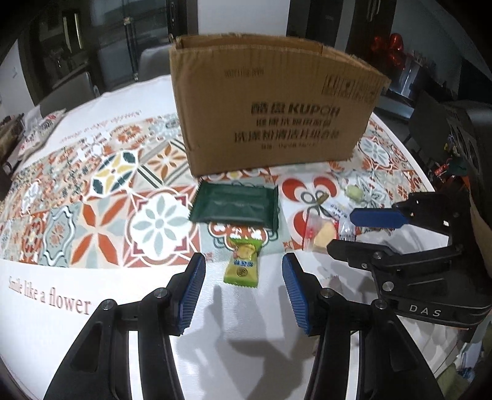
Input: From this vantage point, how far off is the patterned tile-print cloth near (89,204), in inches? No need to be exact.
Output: About 8 in
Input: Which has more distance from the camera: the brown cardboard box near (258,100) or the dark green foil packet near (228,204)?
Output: The dark green foil packet
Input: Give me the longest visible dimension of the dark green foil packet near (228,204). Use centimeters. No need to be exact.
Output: About 9 cm
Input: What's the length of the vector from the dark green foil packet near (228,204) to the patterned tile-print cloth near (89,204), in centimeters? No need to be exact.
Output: About 20 cm
